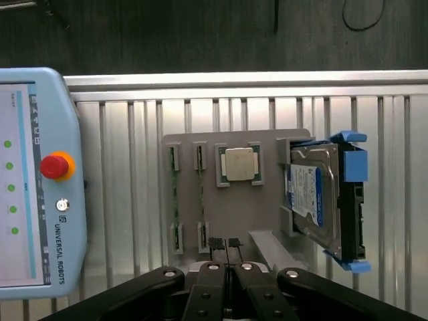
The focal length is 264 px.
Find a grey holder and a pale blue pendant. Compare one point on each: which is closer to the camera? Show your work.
Grey holder: at (234, 208), depth ≈ 36.8 cm
Pale blue pendant: at (40, 181), depth ≈ 33.2 cm
Compare the depths: 33.2 < 36.8
Closer to the camera: pale blue pendant
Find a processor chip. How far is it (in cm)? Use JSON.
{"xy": [240, 164], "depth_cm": 35.4}
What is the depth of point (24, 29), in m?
1.182
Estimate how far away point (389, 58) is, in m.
1.262
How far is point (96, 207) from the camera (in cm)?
36.9
